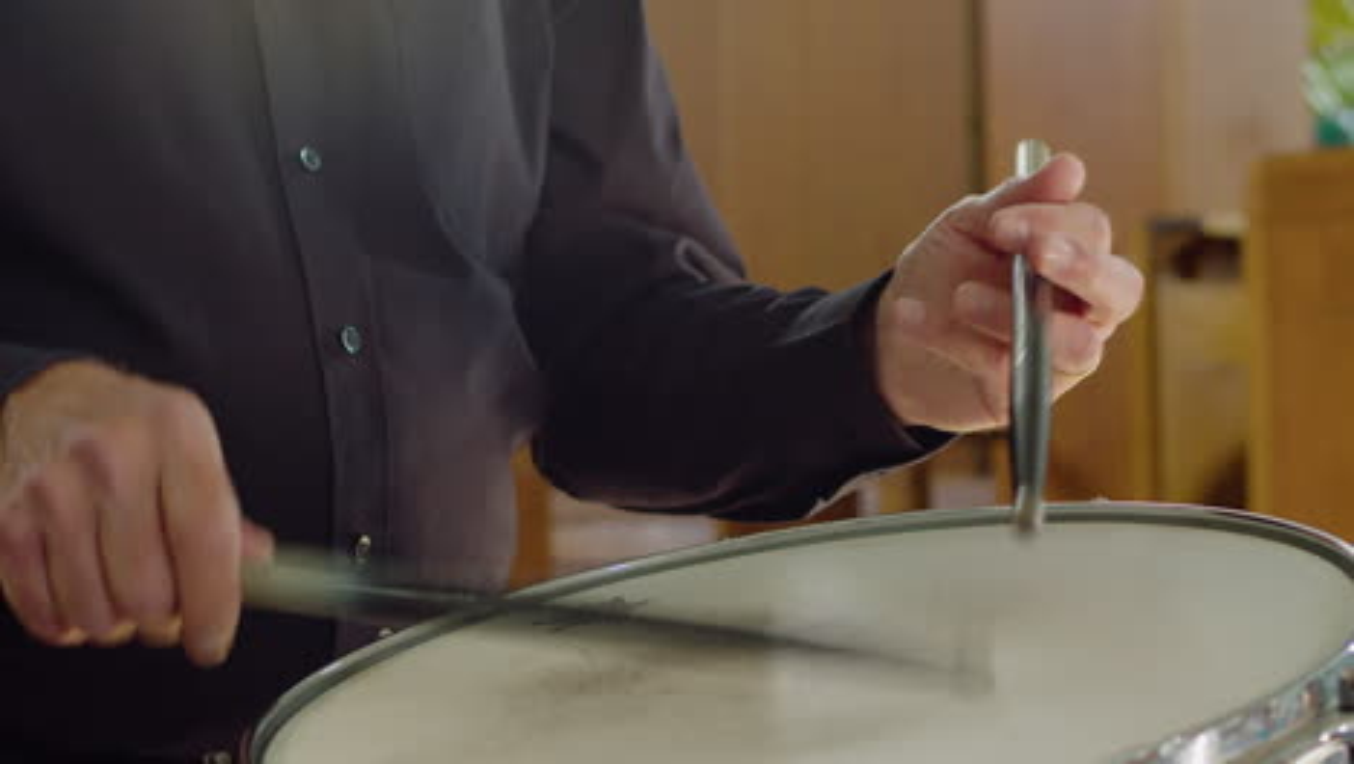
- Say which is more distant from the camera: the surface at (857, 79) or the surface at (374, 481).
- the surface at (857, 79)
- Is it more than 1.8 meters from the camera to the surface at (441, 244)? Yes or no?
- no
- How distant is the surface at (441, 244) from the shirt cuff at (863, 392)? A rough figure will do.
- approx. 0.20 meters
